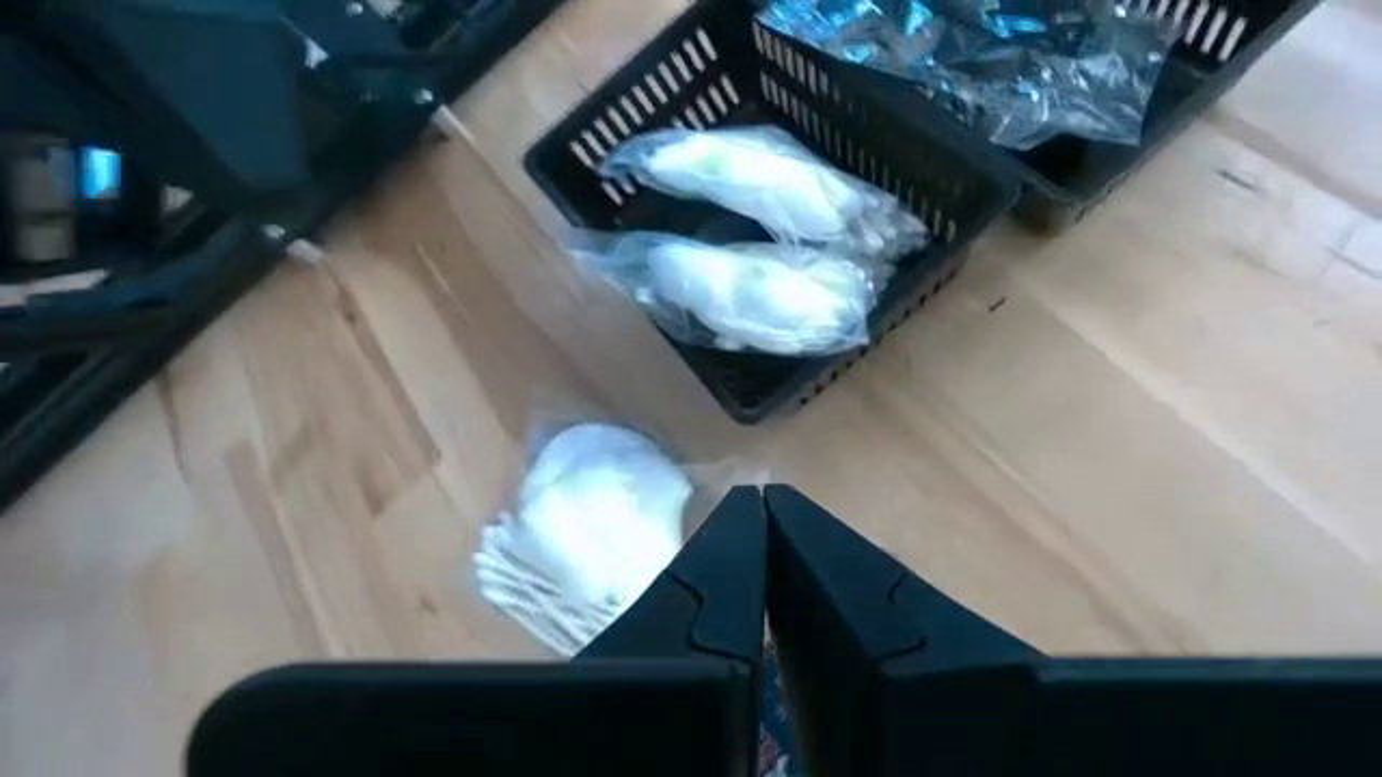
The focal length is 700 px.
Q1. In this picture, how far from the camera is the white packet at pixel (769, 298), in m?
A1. approx. 0.217 m

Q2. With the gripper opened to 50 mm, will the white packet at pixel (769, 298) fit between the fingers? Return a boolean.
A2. true

